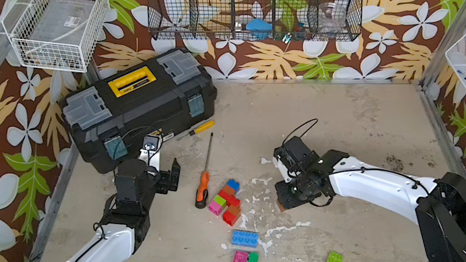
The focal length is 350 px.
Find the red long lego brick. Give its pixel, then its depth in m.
(230, 199), 0.923 m
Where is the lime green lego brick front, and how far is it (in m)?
(335, 260), 0.837 m
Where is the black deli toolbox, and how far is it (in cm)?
(120, 116), 90.3 cm
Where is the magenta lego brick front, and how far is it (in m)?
(240, 259), 0.835 m
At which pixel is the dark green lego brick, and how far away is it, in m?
(253, 257), 0.840 m
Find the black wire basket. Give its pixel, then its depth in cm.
(256, 2), 101.8 cm
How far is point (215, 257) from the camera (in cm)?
85.7
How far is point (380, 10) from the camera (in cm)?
104.4
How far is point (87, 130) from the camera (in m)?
0.878
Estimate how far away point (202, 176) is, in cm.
98.5
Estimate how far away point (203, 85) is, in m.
0.997
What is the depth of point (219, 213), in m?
0.915
